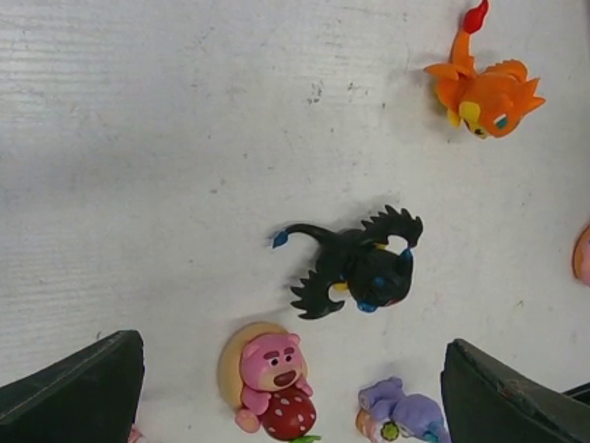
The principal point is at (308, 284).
<question>the fingertips are the origin. camera axes are x right, y down, z forward. where is the pink bear, in cm?</question>
<answer>(-1.5, 2.7, 15.9)</answer>
